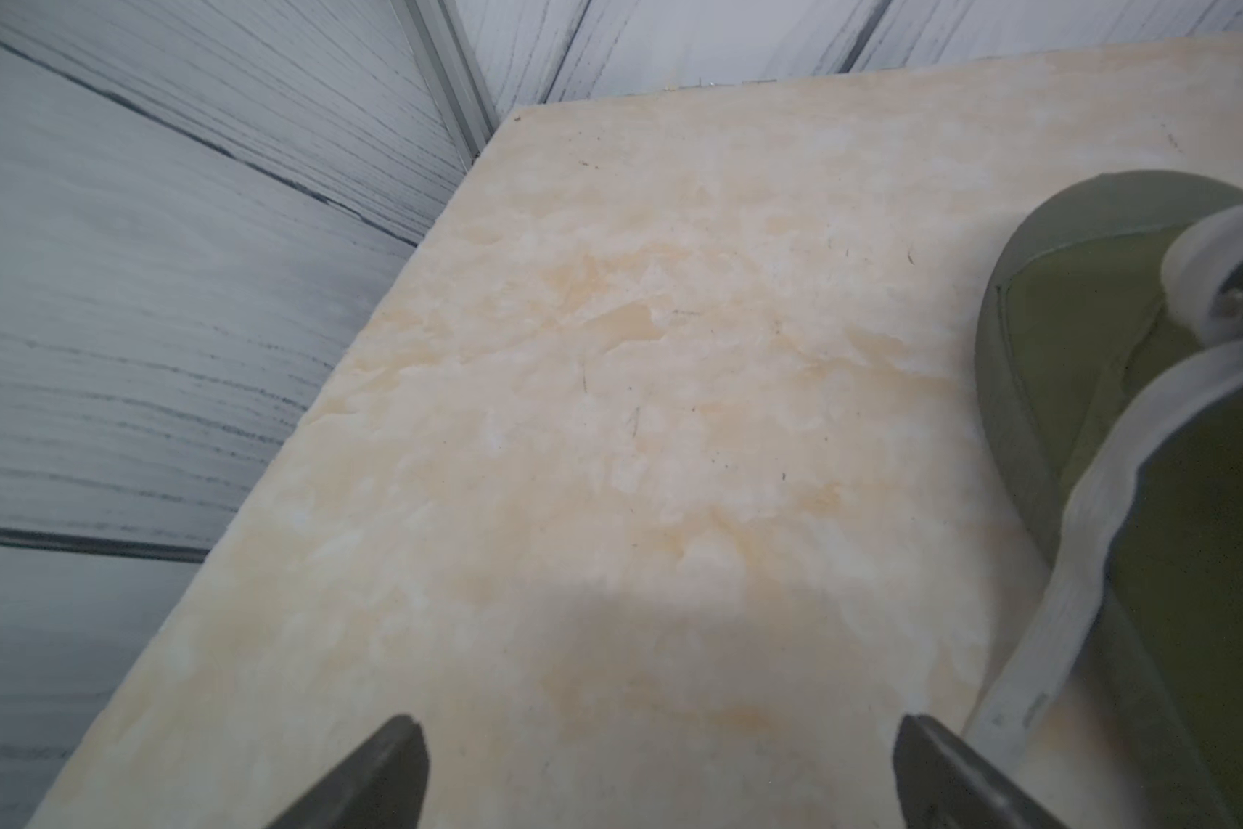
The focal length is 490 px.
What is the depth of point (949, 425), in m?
0.175
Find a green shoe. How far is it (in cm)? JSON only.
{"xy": [1053, 345], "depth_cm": 15.1}
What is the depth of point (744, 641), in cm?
14.9
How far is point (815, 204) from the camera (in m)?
0.254
